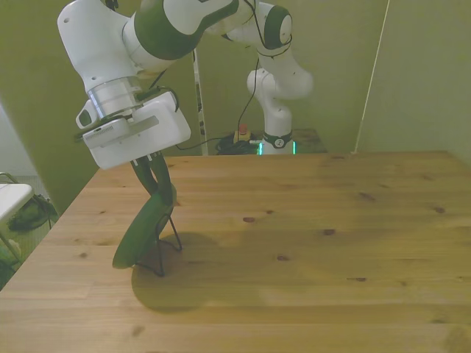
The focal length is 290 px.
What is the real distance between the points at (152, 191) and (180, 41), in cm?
25.5
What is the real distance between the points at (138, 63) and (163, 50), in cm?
7.5
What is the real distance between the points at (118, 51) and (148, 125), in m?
0.12
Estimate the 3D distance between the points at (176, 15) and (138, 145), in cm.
20.8
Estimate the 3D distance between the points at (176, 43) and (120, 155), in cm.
21.2
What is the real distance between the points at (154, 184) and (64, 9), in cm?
29.7
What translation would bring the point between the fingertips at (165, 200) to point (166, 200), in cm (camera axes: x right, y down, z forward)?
0.7, -0.1, -1.6
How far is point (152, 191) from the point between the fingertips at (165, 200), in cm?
2.8
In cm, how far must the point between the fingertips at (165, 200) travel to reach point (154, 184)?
3.5
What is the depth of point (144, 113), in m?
0.46
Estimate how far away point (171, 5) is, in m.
0.42
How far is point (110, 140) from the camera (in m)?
0.51
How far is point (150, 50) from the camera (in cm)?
45.1
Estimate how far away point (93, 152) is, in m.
0.52
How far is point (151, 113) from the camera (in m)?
0.45
